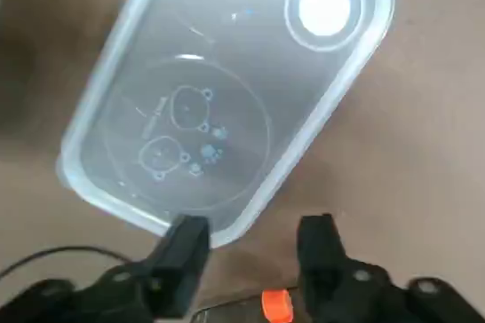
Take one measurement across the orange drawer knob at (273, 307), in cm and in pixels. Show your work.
Actual span ≈ 1.7 cm
Endpoints: (263, 310), (292, 304)
Span in the image = √((292 − 263)² + (310 − 304)²) = 30 px
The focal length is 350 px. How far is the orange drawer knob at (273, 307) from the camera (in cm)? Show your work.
Depth = focal length × actual span / span in the image = 350 × 1.7 / 30 = 19.8 cm
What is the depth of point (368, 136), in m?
0.194
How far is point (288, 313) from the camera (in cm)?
19.8
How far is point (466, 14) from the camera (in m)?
0.174
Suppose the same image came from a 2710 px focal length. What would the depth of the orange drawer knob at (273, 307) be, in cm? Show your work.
Depth = focal length × actual span / span in the image = 2710 × 1.7 / 30 = 153.6 cm
